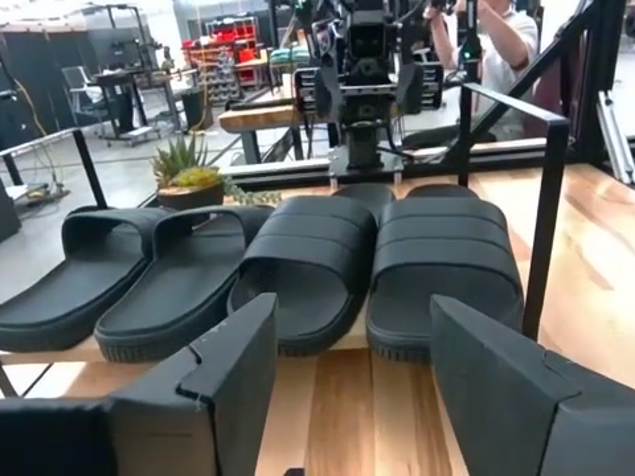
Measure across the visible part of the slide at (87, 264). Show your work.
Actual size ≈ 16.0 cm
Opposite edges: (17, 351), (133, 209)
Apparent size = √((133 - 17)² + (351 - 209)²) = 183 px
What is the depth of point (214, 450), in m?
0.06
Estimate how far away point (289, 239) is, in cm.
29.2
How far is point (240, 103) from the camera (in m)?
1.96
